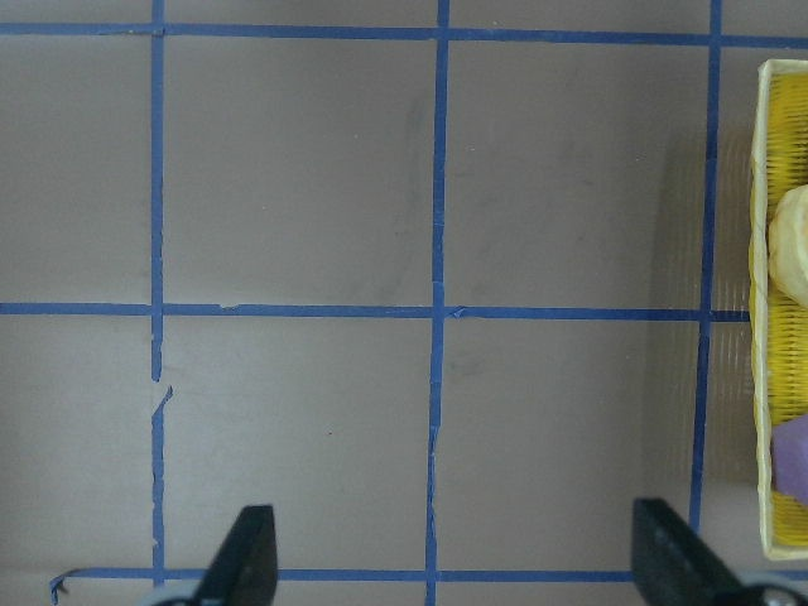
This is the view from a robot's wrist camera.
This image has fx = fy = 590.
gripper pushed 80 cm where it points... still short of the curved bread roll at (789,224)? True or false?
false
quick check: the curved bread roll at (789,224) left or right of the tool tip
right
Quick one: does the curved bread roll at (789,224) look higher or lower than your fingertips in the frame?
higher
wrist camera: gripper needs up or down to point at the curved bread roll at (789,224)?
up
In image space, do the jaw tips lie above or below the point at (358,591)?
above
